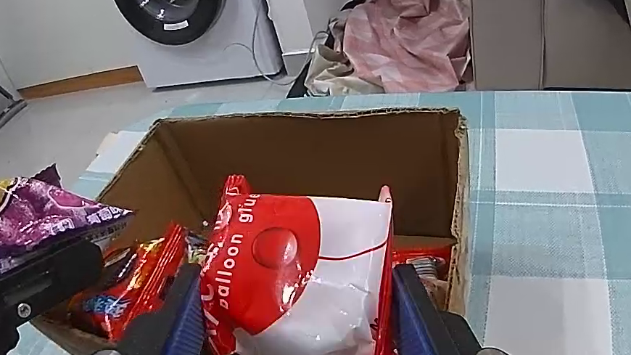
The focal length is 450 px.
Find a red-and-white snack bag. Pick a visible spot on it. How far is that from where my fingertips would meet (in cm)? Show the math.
Where the fingertips would meet: at (301, 289), depth ~ 12.9 cm
Red-and-white snack bag: at (294, 279), depth ~ 10.5 cm
Ahead = object depth - fingertip depth = 10.5 - 12.9 = -2.4 cm
Right of the fingertips ~ -0.2 cm
Down from the fingertips ~ -0.9 cm
Distance = sqrt(ahead**2 + right**2 + down**2) = sqrt((-2.4)**2 + (-0.2)**2 + (-0.9)**2) = 2.6 cm
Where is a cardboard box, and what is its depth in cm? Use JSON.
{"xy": [415, 154], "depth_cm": 23.6}
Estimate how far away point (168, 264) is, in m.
0.191
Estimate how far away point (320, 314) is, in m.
0.100
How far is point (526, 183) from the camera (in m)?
0.302
